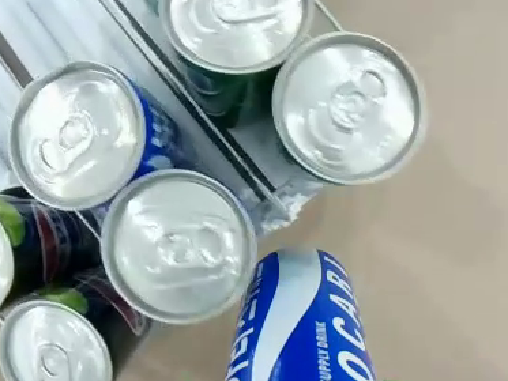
[request] For my lab report, what is the width of one of the upright cans, in inches? A rough figure will do.
[reply] 2 in
[request] Which is closest to the camera between the upright cans and the blue can?
[reply] the blue can
